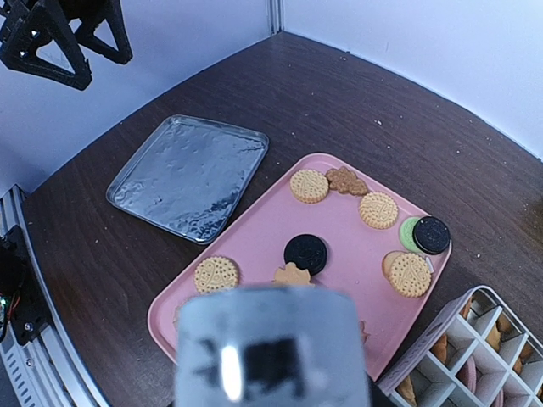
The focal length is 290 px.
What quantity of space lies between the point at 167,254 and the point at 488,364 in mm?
364

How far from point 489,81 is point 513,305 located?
39.4 centimetres

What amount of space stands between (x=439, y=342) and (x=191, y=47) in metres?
0.657

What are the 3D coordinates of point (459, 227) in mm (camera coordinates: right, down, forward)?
(235, 34, 316)

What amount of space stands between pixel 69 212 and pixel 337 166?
39.7 centimetres

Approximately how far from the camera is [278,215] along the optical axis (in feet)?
1.105

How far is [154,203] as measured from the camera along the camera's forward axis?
35.6 centimetres

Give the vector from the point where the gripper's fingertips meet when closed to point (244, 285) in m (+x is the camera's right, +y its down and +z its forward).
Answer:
(-0.034, 0.033, 0.198)

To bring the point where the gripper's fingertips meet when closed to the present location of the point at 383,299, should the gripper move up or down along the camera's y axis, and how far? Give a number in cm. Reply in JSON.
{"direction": "down", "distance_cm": 4.8}

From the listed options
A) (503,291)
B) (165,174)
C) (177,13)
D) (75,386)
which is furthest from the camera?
(177,13)

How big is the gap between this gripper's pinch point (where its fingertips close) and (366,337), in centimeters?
19.9

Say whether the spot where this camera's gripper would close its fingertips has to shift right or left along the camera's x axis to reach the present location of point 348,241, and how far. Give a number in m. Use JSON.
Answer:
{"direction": "right", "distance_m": 0.079}

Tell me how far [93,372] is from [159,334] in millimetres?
99

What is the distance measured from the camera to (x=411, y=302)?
267mm

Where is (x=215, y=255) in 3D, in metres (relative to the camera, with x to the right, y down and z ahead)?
(-0.066, 0.060, 0.309)

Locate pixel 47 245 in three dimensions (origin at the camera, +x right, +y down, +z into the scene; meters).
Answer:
(-0.335, 0.065, 0.326)

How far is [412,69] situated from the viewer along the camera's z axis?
51.1 cm

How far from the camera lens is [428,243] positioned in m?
0.284

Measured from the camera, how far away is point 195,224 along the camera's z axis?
336 millimetres

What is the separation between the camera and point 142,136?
17.22 inches

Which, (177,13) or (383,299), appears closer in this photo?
(383,299)

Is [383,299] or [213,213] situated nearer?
[383,299]

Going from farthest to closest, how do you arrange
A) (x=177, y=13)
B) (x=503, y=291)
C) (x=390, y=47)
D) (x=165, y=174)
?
(x=390, y=47)
(x=177, y=13)
(x=165, y=174)
(x=503, y=291)

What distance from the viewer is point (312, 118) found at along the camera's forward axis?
0.437m

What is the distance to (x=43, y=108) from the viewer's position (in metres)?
0.359

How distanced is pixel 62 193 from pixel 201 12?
1.476 ft
